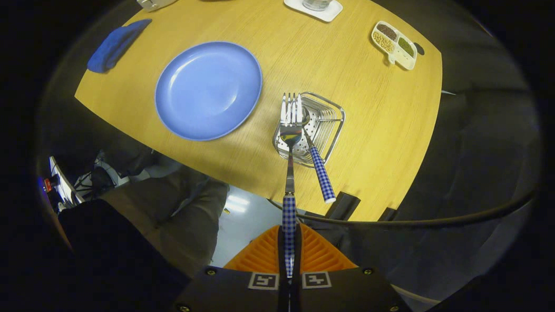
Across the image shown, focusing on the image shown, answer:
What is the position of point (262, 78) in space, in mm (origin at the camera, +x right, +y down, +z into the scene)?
(-31, -168, 299)

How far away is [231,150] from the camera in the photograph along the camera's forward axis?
1.050 feet

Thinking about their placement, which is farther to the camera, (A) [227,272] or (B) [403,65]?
(B) [403,65]

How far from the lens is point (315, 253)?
91 mm

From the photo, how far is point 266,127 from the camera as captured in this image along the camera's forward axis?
319 millimetres

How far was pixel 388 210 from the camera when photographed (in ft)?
1.247

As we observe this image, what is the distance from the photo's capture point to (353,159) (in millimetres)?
349

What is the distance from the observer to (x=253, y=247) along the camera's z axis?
9.8cm

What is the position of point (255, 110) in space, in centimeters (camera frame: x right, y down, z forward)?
(-4.2, -9.6, 31.0)

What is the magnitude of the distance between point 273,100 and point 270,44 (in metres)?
0.144

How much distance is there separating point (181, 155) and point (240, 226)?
110.1 centimetres

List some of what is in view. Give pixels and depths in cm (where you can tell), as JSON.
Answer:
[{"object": "fork", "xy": [290, 137]}, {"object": "wire cutlery holder", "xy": [330, 112]}, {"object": "blue cloth", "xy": [117, 45]}, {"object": "spoon", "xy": [317, 161]}, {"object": "blue plate", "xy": [208, 90], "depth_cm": 28.7}, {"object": "white coaster", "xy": [332, 13]}]

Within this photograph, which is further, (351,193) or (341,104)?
(351,193)

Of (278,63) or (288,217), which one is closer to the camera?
(288,217)

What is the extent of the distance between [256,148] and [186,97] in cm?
18.2

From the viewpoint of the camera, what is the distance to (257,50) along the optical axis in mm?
283

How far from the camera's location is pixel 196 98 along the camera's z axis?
287mm

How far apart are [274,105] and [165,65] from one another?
0.271m
